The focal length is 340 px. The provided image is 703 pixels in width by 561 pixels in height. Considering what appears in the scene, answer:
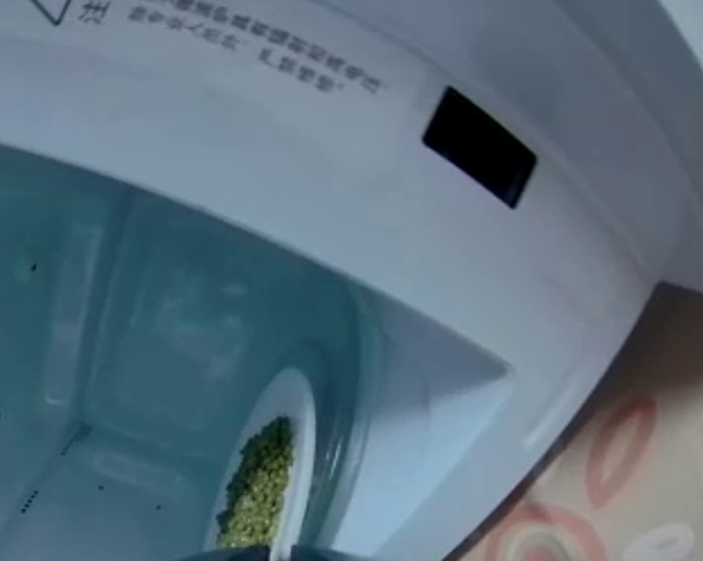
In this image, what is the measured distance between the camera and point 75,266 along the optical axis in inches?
8.48

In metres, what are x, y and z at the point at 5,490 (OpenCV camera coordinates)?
(-0.255, 0.140, 0.137)

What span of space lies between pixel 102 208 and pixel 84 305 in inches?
3.46

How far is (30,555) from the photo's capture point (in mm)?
123

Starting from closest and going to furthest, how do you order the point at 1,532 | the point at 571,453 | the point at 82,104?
the point at 82,104
the point at 571,453
the point at 1,532

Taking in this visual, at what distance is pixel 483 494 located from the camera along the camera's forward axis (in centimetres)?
7.8

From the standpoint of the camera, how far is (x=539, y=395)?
2.95 inches

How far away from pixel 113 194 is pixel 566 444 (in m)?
0.305

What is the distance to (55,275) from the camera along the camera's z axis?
19.5 centimetres

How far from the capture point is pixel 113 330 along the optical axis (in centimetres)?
27.3

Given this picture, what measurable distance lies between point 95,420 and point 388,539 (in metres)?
0.356

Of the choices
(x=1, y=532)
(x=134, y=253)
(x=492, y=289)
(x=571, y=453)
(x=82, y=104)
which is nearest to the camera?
(x=82, y=104)

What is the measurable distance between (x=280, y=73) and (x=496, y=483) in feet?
0.329

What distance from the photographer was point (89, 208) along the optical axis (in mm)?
206

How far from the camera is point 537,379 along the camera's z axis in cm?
7.4

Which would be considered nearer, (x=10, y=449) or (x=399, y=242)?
(x=399, y=242)

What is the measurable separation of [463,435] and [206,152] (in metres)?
0.080

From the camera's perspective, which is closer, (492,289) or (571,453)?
(492,289)

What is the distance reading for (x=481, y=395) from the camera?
7.8 centimetres

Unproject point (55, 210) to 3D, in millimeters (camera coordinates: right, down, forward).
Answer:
(-177, -56, 169)

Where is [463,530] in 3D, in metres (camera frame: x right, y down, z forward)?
(0.035, 0.067, 0.080)

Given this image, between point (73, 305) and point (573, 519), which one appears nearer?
point (573, 519)

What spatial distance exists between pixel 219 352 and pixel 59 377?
0.154 m
